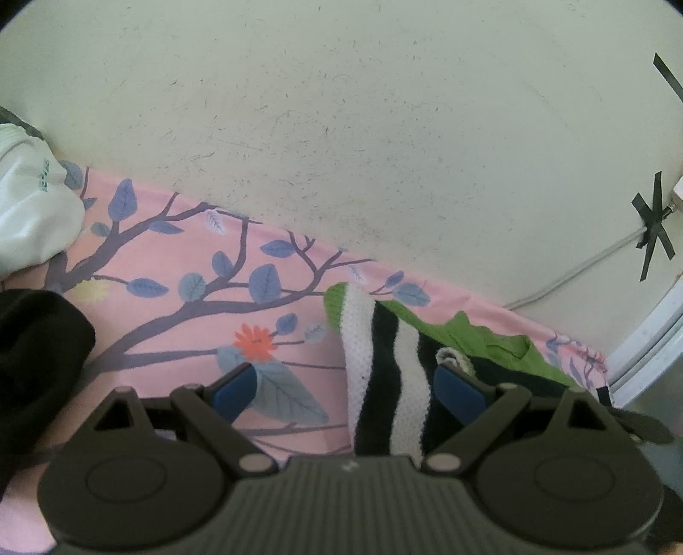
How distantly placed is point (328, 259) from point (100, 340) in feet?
0.633

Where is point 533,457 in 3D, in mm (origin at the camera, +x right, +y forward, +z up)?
(40, 54, -36)

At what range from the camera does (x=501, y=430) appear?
0.068 meters

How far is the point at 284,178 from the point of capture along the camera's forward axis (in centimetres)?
23.8

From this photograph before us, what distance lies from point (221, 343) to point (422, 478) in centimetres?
14.0

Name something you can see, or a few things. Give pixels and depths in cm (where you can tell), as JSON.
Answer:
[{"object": "pale wall", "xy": [341, 141], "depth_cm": 22.2}, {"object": "cable", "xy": [572, 273]}, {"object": "pink sheet", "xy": [170, 290], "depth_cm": 17.2}, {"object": "striped sleeve", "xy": [384, 376], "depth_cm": 16.2}, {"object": "white garment", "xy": [30, 217]}]

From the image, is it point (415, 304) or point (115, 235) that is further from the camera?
point (415, 304)

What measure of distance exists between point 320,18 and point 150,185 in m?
0.190

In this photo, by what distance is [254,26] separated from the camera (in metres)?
0.156

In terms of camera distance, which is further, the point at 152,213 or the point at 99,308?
the point at 152,213

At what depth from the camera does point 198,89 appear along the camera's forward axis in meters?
0.180

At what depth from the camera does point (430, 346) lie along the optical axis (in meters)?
0.203

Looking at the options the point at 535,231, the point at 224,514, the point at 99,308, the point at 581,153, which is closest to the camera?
the point at 224,514

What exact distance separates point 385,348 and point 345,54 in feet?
0.653

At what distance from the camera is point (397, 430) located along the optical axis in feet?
0.472

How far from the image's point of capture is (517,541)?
0.033m

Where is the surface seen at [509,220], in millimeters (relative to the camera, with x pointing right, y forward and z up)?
(154, 278, 69)

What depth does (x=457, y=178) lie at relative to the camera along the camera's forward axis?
248 mm
